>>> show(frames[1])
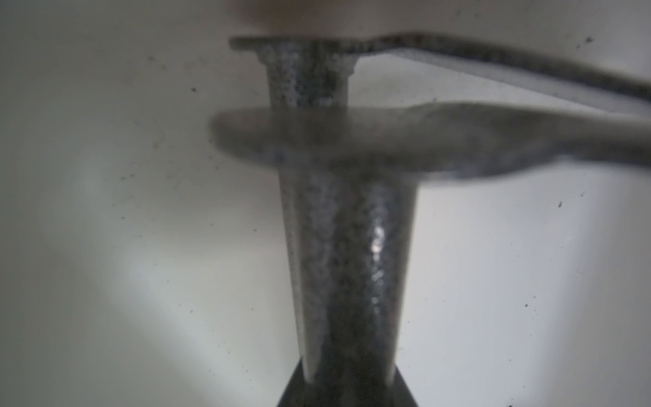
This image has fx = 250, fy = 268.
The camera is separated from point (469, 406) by 20.4cm.
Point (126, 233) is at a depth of 10.4cm.
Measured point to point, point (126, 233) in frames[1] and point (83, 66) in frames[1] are 5.6cm apart.
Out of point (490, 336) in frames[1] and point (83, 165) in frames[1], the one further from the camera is point (490, 336) in frames[1].
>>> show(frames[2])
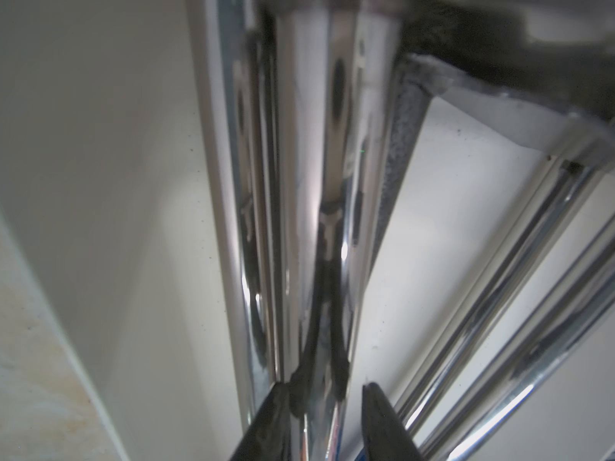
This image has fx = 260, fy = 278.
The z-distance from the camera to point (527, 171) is 14.3cm.
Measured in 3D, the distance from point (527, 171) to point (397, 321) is 11.5cm.
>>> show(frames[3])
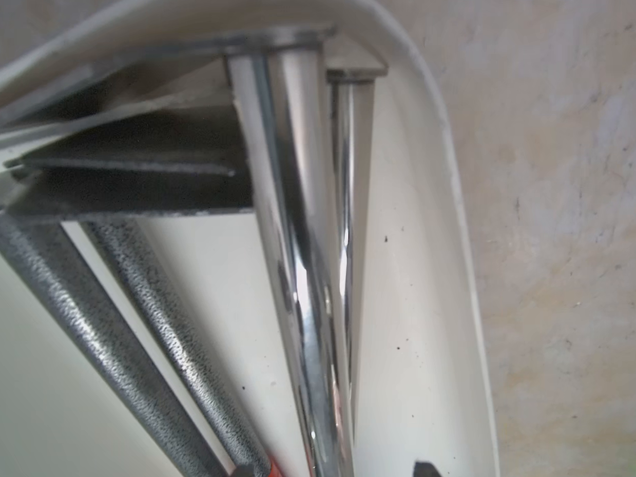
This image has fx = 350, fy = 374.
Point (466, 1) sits 14.4cm from the camera.
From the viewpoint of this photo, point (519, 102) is 15.5cm away.
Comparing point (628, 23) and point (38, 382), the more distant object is point (38, 382).
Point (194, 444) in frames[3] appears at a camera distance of 20.6cm.
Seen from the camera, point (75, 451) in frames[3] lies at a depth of 20.7cm.
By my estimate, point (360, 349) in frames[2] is 18.3cm from the camera.
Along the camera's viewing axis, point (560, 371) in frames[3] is 20.8cm out.
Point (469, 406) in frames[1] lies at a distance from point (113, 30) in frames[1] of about 31.4cm.
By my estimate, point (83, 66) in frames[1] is 8.0cm from the camera.
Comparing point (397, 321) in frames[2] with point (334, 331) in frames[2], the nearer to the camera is point (334, 331) in frames[2].
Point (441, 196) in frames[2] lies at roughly 14.1cm from the camera.
